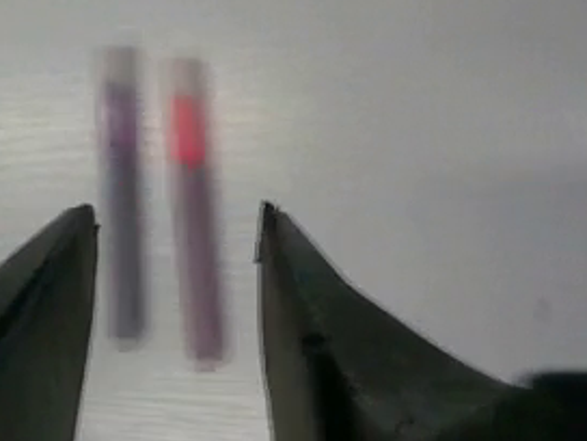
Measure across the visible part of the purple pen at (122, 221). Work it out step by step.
Real size ~ 12.2 cm
Edge pixels: (117, 46), (127, 342)
Apparent size = sqrt((127 - 117)**2 + (342 - 46)**2) = 296 px
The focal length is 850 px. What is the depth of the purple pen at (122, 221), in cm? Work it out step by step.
Distance from the camera = focal length * real size / apparent size = 850 * 12.2 / 296 = 35.0 cm
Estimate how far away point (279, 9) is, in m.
0.333
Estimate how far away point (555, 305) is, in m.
0.300
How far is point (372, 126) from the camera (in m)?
0.321
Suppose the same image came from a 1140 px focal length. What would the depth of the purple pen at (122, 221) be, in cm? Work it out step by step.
Distance from the camera = focal length * real size / apparent size = 1140 * 12.2 / 296 = 47.0 cm
